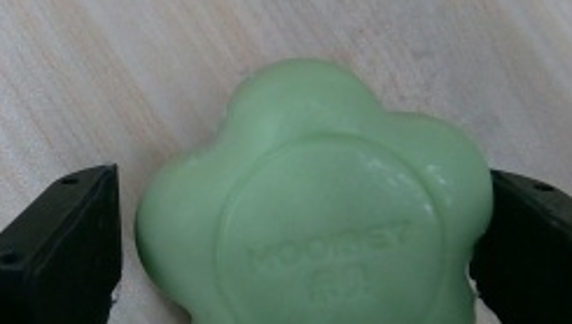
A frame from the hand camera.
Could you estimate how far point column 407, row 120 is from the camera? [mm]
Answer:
91 mm
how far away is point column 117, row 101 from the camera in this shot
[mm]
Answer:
111 mm
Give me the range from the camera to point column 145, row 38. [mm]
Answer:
112 mm
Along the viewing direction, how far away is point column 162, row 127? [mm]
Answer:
113 mm
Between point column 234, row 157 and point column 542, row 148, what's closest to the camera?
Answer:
point column 234, row 157
